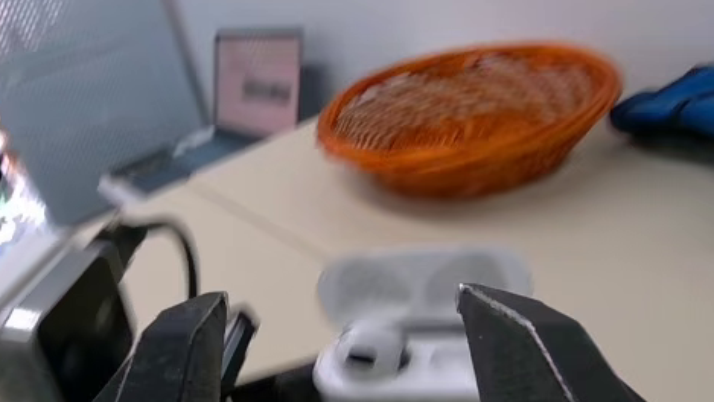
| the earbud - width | 1.8 centimetres |
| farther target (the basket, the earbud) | the basket |
